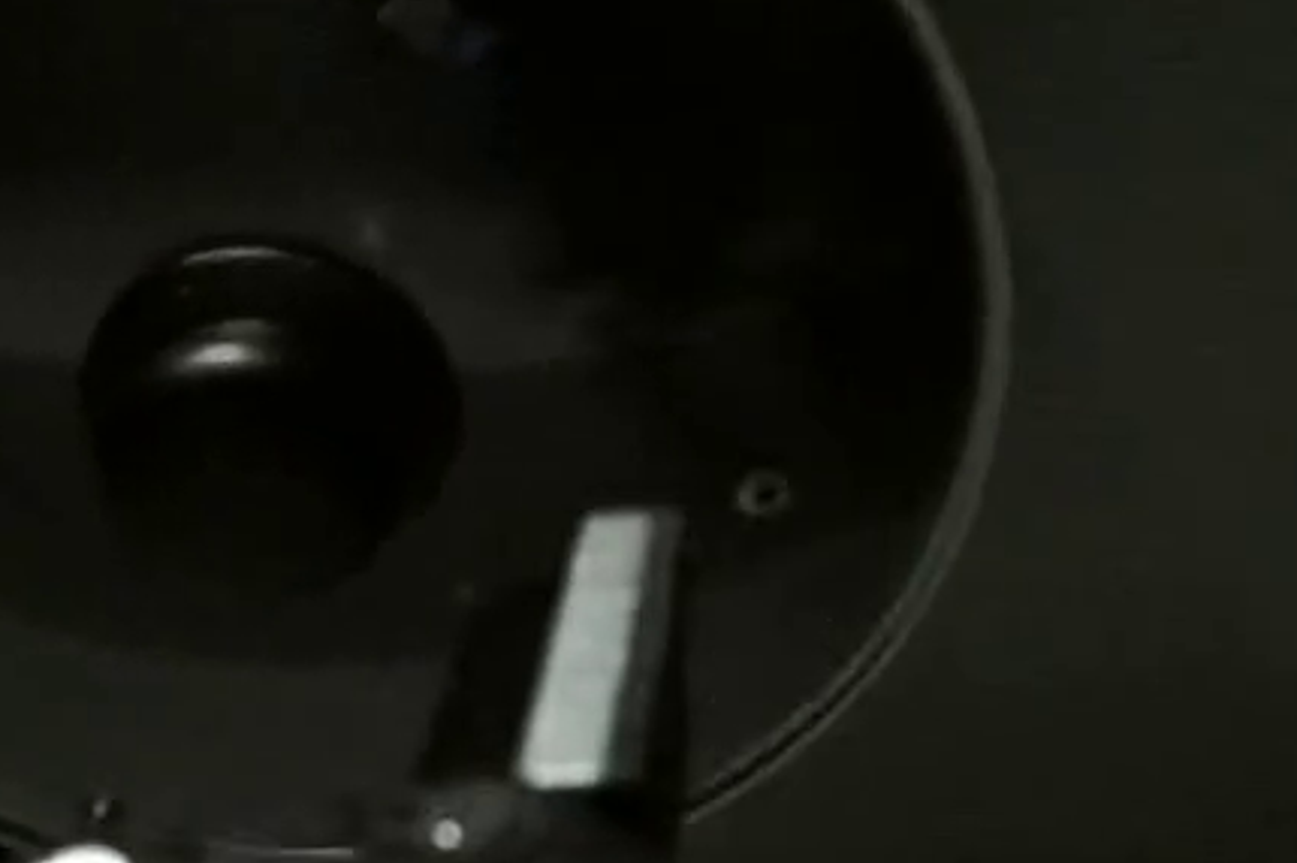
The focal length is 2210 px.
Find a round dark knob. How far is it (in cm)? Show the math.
Position in the image: (263, 360)
Opposite edges: (131, 539), (385, 285)
Apparent span = √((385 − 131)² + (539 − 285)²) = 359 px
Actual span ≈ 5.6 cm
Distance = focal length × actual span / apparent span = 2210 × 5.6 / 359 = 34.5 cm
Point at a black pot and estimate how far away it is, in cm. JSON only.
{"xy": [263, 170], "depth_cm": 47.3}
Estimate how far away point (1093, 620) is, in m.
0.56
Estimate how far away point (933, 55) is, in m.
0.35
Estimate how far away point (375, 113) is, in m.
0.47
